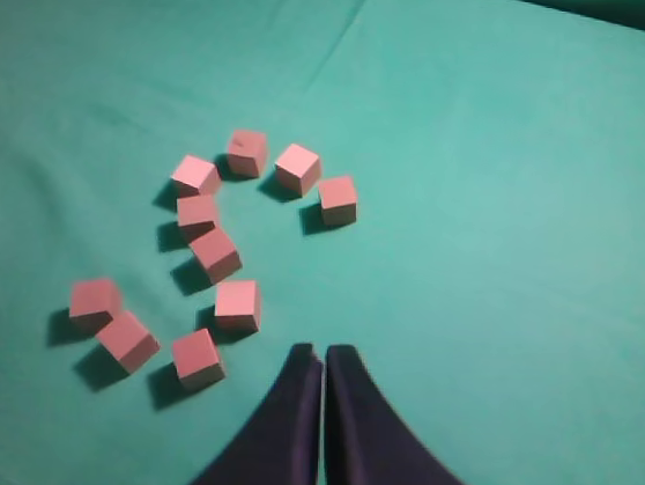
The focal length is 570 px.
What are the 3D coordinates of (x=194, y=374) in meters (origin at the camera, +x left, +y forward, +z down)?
(0.094, 0.424, 0.097)

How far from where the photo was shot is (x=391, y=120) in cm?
58.5

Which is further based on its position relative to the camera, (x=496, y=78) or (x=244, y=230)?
(x=496, y=78)

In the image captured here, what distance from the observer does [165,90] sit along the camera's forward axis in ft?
2.10

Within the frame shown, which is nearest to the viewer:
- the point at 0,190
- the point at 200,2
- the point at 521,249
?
the point at 521,249

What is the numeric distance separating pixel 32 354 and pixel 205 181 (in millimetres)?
200

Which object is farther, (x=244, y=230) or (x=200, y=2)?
(x=200, y=2)

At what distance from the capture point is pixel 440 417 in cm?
42.2

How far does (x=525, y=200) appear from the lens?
51.5 cm

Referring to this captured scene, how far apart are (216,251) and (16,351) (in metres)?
0.18

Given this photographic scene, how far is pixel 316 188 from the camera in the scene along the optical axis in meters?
0.54

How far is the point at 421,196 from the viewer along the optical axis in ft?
1.74

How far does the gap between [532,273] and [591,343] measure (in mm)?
69

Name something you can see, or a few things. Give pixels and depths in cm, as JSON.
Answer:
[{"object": "cubes", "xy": [216, 252], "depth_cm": 47.3}]

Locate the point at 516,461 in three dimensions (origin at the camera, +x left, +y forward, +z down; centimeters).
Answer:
(-13.4, 40.3, 15.1)

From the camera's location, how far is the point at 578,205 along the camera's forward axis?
0.51 m

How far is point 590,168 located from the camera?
20.83 inches

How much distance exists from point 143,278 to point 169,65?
0.29m
